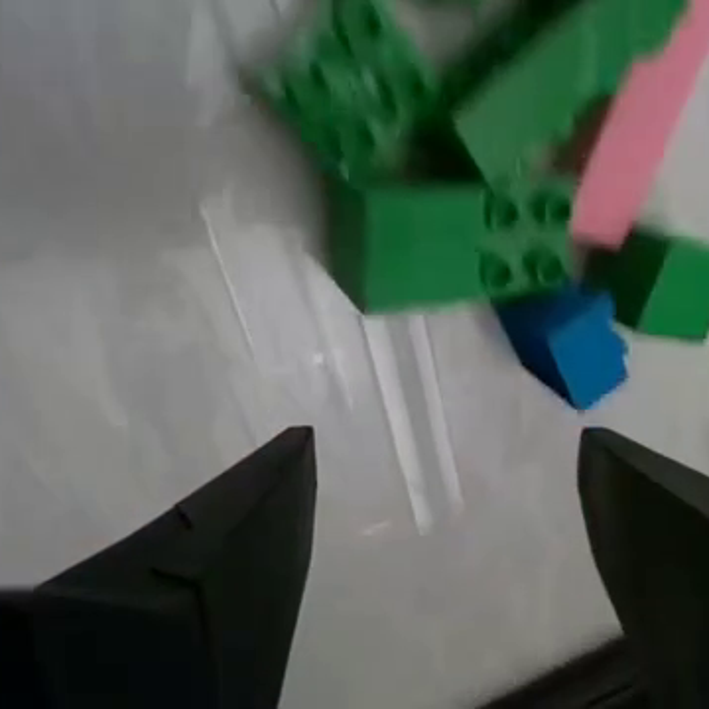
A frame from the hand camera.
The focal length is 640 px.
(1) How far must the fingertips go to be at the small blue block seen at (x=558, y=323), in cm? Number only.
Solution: 8.6
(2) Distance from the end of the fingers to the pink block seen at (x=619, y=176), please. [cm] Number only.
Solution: 11.3
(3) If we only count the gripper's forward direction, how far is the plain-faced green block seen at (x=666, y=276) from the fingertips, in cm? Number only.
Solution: 8.3
